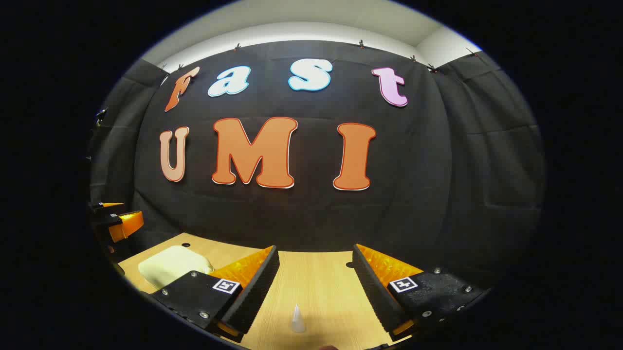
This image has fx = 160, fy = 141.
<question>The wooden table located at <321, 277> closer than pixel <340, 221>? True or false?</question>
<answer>True</answer>
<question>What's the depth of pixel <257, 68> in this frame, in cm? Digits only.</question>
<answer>52.3</answer>
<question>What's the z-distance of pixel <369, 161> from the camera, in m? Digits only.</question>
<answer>0.616</answer>
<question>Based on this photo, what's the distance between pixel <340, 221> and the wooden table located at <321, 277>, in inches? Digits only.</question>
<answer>11.4</answer>
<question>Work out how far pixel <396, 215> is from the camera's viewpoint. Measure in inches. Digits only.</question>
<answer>26.1</answer>
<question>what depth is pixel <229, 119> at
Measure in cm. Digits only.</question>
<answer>55.2</answer>
